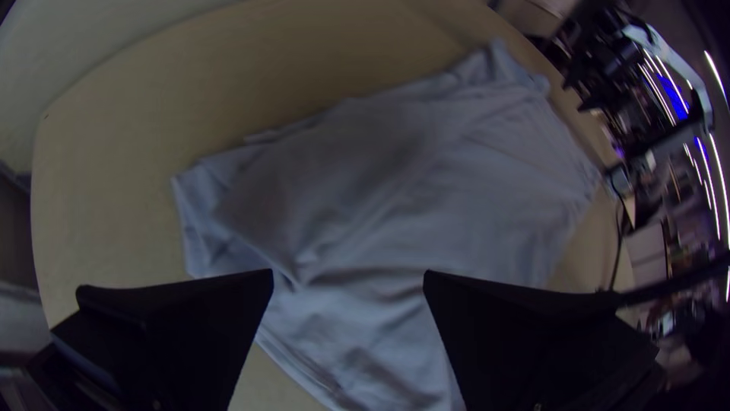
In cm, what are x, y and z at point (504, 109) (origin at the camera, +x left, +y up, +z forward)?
(-24.4, 15.5, 33.7)

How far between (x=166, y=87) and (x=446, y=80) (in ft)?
1.151

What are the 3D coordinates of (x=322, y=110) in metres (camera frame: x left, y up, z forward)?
(0.026, 0.100, 0.255)

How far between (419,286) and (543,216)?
213mm

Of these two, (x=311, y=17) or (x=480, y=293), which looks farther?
(x=311, y=17)

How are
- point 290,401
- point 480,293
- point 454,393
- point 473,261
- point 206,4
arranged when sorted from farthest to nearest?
point 206,4 > point 473,261 > point 454,393 > point 290,401 > point 480,293

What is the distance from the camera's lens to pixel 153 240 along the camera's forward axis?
0.173m

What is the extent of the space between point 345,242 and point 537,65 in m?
0.728

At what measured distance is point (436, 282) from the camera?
9.4 centimetres

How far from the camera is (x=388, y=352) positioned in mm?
181

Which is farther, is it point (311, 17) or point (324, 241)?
point (311, 17)

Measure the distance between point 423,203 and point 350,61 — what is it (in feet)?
0.668

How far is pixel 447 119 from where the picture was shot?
26.6 cm

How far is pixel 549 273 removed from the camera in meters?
0.242

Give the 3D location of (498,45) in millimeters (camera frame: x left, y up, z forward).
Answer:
(-295, 321, 379)

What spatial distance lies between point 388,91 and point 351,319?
0.244 m

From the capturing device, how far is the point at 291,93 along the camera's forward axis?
10.08 inches

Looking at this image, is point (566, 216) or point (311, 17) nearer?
point (566, 216)

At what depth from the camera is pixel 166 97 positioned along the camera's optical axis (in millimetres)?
225

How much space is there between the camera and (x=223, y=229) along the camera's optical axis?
182 mm

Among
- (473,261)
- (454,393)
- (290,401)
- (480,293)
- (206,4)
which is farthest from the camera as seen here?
(206,4)

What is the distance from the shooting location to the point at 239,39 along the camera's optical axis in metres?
0.278

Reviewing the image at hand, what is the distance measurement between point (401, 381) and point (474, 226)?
160 mm
